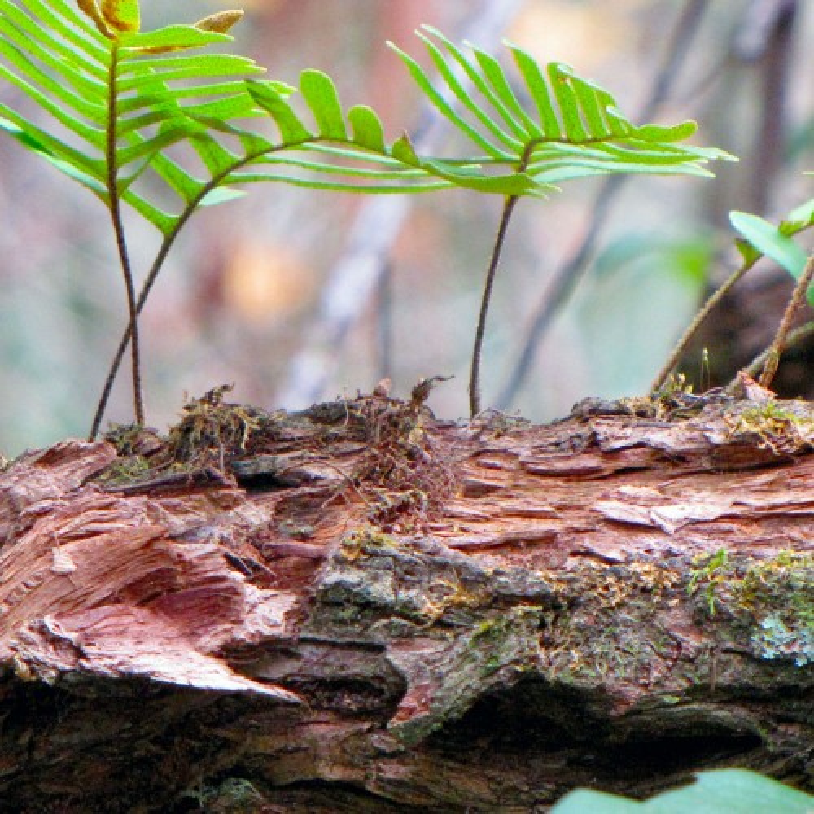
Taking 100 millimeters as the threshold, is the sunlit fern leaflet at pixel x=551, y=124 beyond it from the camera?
yes

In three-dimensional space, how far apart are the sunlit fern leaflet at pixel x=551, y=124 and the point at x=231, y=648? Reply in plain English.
In the real scene, the sunlit fern leaflet at pixel x=551, y=124 and the point at x=231, y=648 are separated by 113 millimeters, point to point.

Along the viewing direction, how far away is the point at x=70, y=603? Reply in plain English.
The image puts the point at x=70, y=603 at a depth of 256 millimeters.

